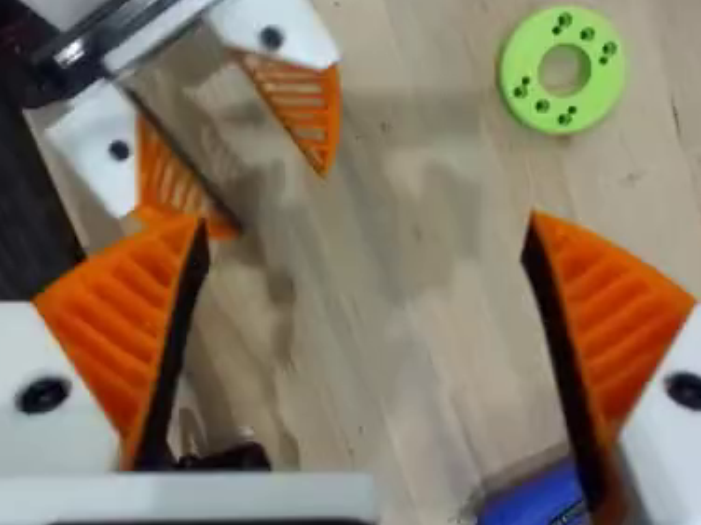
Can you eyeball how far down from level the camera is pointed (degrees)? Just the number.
74

